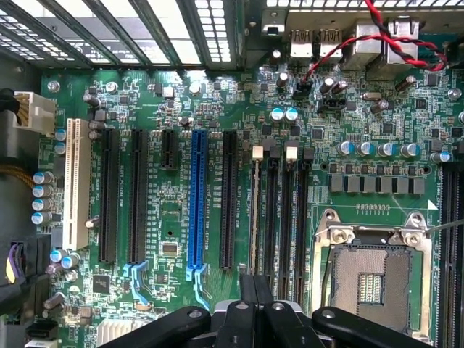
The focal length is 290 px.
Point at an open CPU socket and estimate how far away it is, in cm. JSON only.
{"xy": [377, 283], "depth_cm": 18.7}
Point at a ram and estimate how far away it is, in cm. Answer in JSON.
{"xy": [256, 210], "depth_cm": 19.1}
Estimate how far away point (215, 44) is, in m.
0.158
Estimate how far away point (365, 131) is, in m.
0.189
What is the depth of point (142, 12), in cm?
12.9
